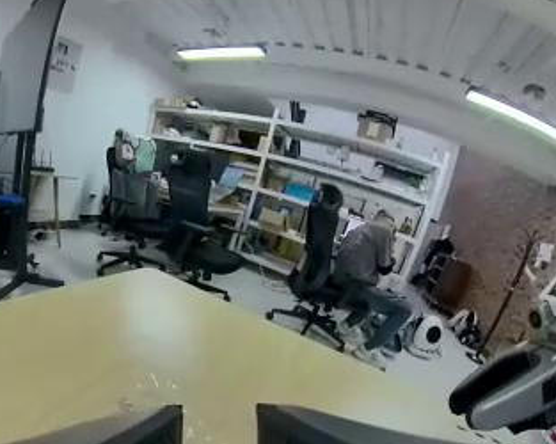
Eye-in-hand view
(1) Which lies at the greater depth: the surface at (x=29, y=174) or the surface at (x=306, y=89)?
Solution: the surface at (x=306, y=89)
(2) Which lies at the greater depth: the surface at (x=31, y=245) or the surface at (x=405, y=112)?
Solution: the surface at (x=405, y=112)
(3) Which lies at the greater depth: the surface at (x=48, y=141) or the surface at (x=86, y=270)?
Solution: the surface at (x=48, y=141)
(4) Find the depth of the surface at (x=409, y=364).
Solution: about 7.2 feet
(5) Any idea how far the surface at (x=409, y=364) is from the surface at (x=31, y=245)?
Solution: about 12.5 feet
